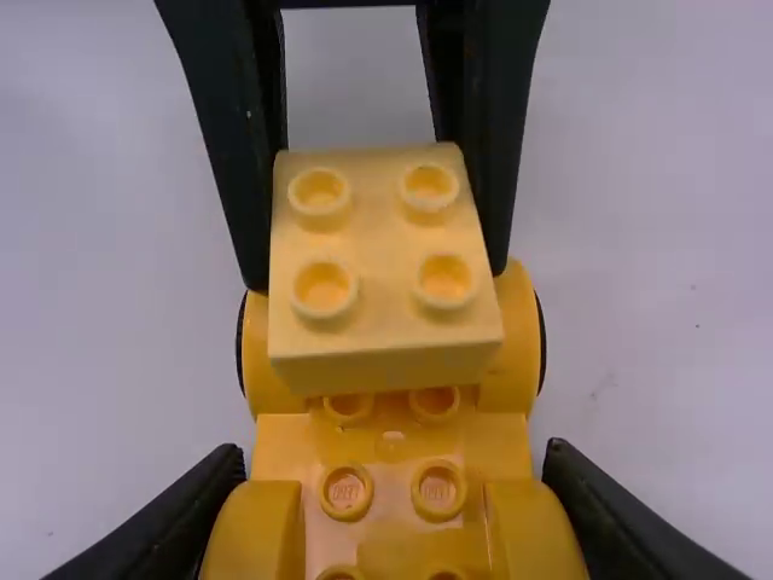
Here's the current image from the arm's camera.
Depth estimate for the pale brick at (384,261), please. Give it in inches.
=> about 2.8in
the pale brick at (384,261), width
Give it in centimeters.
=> about 3.3cm
